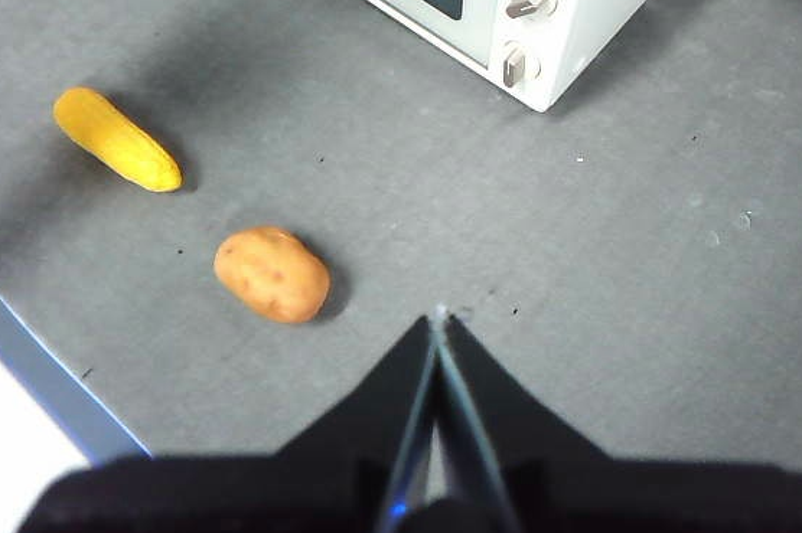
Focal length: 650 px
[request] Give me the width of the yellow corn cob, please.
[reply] 40 millimetres
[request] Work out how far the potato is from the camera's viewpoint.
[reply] 477 millimetres
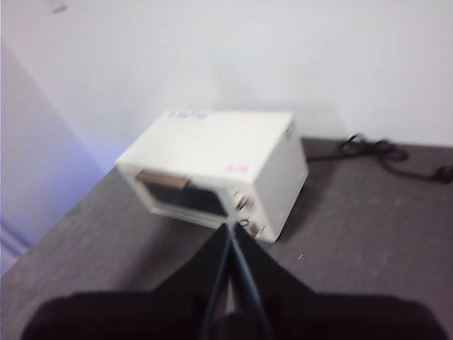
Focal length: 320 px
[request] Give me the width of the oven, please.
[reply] 271 millimetres
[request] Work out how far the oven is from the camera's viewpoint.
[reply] 579 millimetres
